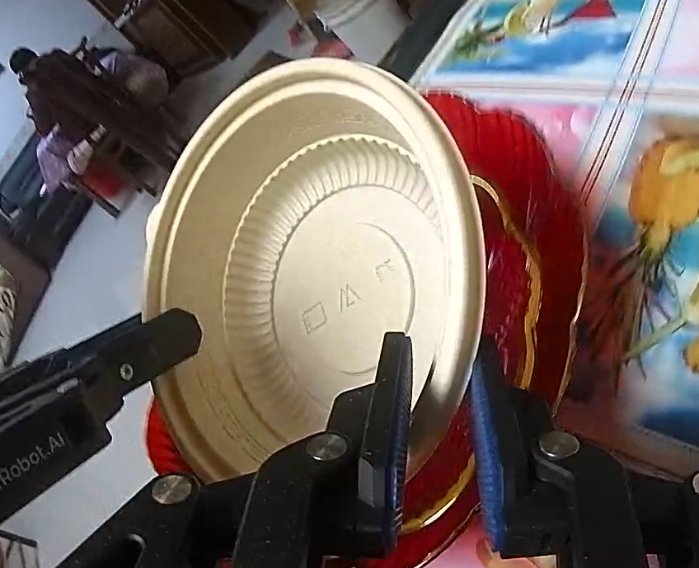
Q: I need to know: is the spot at pixel (22,263) over 3 m from the camera? Return a boolean.
A: true
Q: depth from camera for the spot at pixel (142,64)
No need to be exact.
A: 3.0 m
Q: Is it the spot at pixel (307,127) or the spot at pixel (177,40) that's closer to the camera?
A: the spot at pixel (307,127)
Q: Work out how far the spot at pixel (216,52) is from the camera's viewpoint. No need to be exact.
A: 3.4 m
Q: What's farther from the viewpoint: the spot at pixel (692,274) or the spot at pixel (154,11)?
A: the spot at pixel (154,11)
